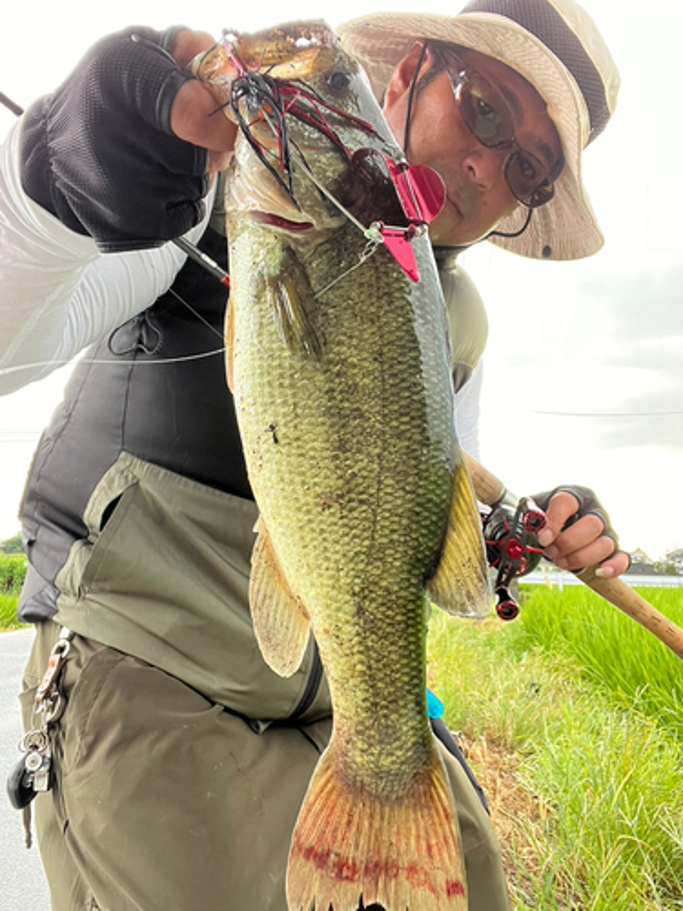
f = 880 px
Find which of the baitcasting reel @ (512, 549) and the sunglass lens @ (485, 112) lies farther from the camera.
The sunglass lens, I'd say.
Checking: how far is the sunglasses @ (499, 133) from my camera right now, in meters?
It's 0.686 meters away.
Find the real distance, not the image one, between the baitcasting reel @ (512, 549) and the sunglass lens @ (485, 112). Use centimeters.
approx 34.6 centimeters
